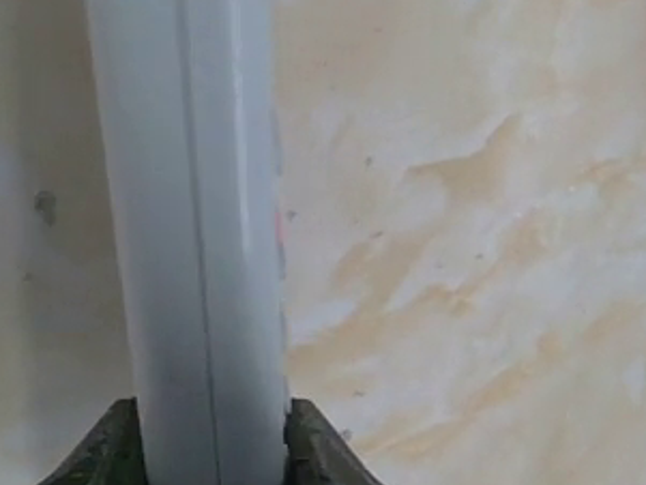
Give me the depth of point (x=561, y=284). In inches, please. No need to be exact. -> approximately 8 inches
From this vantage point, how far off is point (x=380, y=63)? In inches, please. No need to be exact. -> approximately 7 inches
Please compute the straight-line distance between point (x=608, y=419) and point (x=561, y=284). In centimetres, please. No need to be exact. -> approximately 5 centimetres
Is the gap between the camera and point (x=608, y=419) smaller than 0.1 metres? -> no
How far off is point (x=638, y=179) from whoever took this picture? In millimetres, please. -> approximately 218 millimetres
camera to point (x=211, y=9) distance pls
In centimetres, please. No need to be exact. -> approximately 9 centimetres
